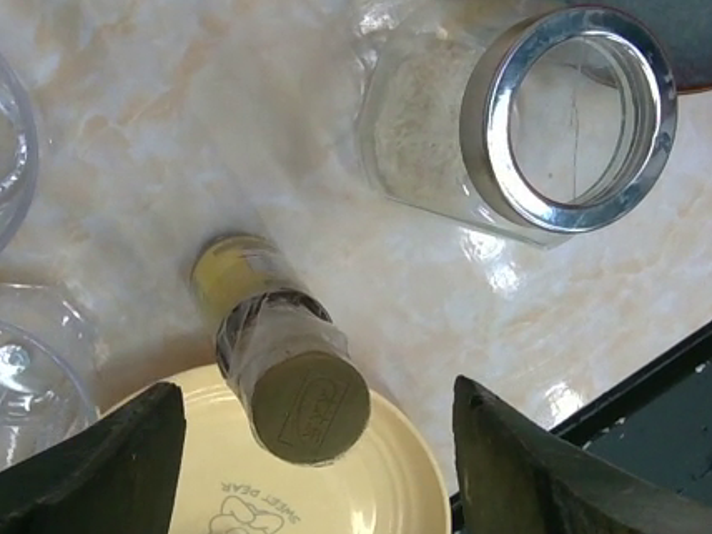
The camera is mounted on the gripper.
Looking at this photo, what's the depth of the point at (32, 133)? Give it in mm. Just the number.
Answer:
256
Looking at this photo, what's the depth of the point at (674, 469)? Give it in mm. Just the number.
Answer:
377
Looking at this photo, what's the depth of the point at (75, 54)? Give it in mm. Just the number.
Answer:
257
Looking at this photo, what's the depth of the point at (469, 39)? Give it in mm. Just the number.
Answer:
221
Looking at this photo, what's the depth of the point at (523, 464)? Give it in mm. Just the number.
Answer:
96
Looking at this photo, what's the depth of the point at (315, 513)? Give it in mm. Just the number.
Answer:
319
